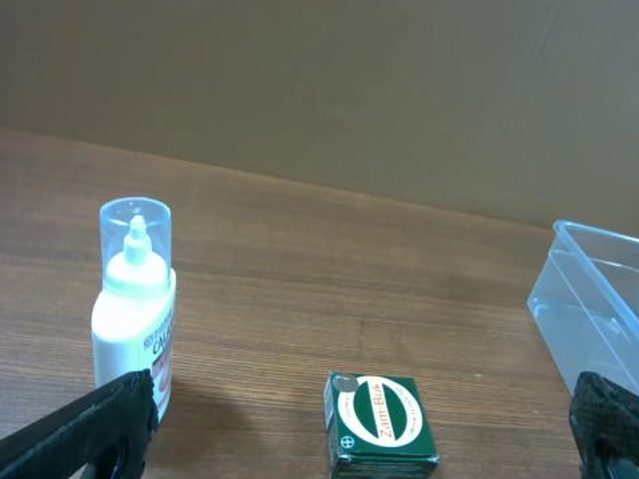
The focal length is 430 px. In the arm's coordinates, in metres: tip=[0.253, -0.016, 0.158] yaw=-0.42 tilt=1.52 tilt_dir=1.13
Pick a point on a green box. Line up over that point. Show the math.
Green box: pixel (378, 425)
Where the gripper would land: below the image
Offset right in the image ≈ 0.044 m
Offset up in the image ≈ 0.106 m
Image right, in the arm's axes = (cos(yaw), sin(yaw)) = (cos(-0.42), sin(-0.42)) = (0.913, -0.408)
Image up, in the arm's axes = (-sin(yaw), cos(yaw)) = (0.408, 0.913)
Move = offset right × image right + offset up × image up = 0.044 × (0.913, -0.408) + 0.106 × (0.408, 0.913) = (0.083, 0.079) m
Target = tip + move = (0.253, -0.016) + (0.083, 0.079) = (0.336, 0.063) m
Distance to move = √(0.083² + 0.079²) = 0.115 m
Lined up before moving (within 0.02 m)? 0.115 ≥ 0.02, so no
